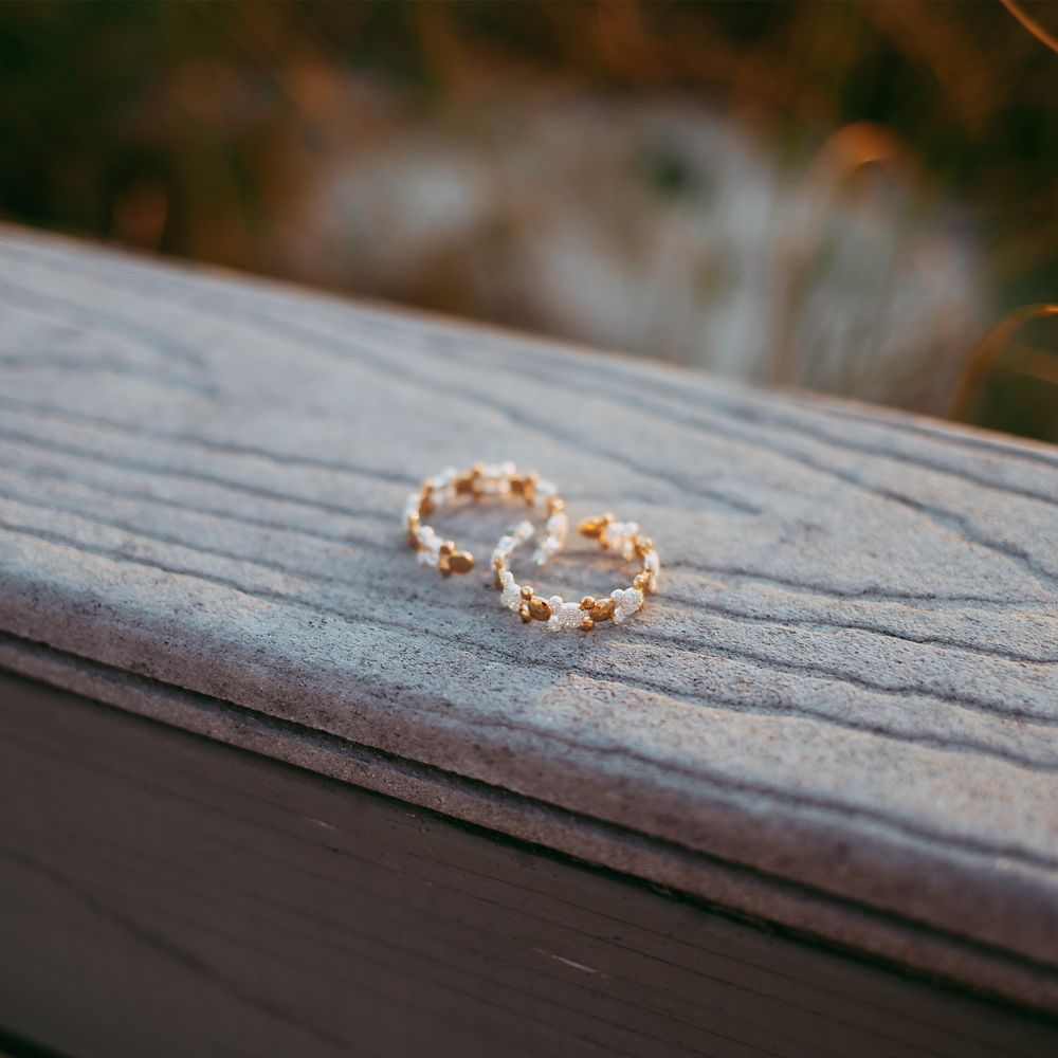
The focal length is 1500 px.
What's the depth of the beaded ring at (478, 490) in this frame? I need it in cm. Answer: 18.6 centimeters
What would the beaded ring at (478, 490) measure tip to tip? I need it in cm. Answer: 1.9 centimeters
